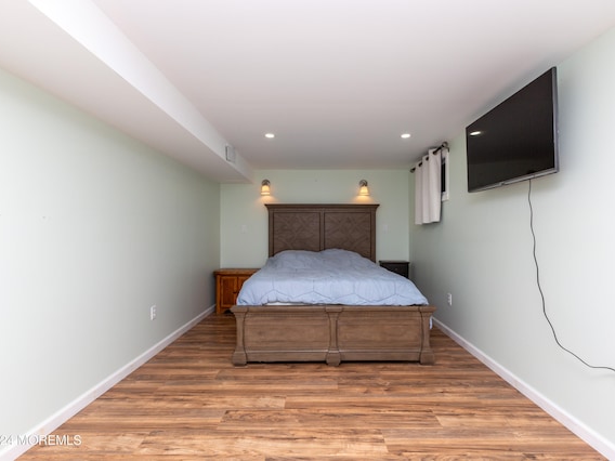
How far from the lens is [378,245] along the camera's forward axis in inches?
195

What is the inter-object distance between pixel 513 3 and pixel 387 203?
3.63 metres

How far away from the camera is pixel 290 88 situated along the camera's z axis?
2.27 metres

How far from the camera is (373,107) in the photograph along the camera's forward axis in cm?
260

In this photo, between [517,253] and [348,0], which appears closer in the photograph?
[348,0]

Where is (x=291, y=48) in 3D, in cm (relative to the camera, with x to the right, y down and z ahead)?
(-8, -96, 180)

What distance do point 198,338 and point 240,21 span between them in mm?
2988

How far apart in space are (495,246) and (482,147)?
77 cm

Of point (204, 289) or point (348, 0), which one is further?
point (204, 289)

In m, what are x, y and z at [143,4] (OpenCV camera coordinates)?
(-0.71, -0.97, 1.50)

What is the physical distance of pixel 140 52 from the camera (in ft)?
6.15

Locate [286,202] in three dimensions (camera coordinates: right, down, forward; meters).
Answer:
(-0.30, -0.41, 5.01)

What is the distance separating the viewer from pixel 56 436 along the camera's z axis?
6.12ft

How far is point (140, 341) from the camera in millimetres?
2855

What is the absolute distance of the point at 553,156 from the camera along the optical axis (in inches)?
68.3

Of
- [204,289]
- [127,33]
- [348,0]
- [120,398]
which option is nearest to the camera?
[348,0]

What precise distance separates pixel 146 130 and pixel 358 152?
7.47 ft

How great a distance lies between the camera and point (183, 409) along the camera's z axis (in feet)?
6.95

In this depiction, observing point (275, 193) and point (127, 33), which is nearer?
point (127, 33)

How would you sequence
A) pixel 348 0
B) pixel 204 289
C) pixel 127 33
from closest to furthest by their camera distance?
pixel 348 0 → pixel 127 33 → pixel 204 289

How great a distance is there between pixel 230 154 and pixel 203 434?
2.61m

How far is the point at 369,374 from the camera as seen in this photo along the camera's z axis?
259 cm

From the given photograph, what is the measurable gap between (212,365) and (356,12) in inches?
105
